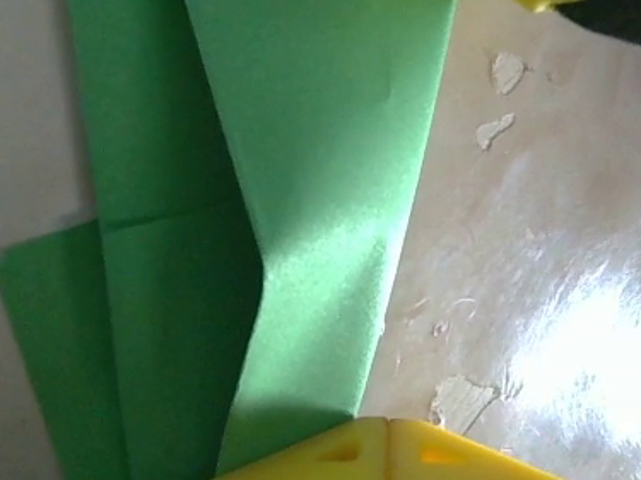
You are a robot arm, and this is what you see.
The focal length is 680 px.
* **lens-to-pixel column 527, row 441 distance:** 131 millimeters.
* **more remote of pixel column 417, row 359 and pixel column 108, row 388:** Pixel column 417, row 359.
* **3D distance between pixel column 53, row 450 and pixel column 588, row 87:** 110 millimeters.
